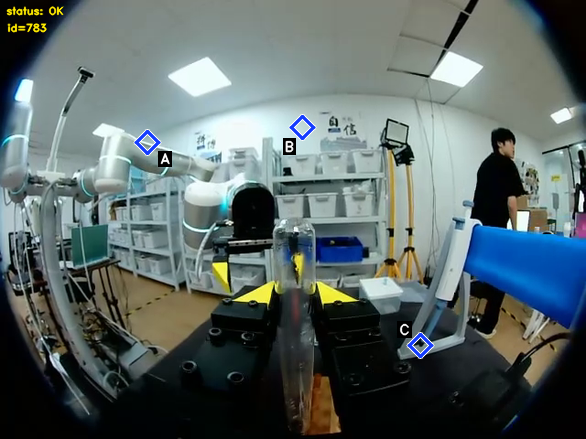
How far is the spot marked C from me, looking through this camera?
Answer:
Approximately 20 cm.
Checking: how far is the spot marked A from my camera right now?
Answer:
Approximately 287 cm.
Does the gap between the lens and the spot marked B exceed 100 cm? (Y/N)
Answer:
Y.
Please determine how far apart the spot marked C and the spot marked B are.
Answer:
Approximately 254 cm.
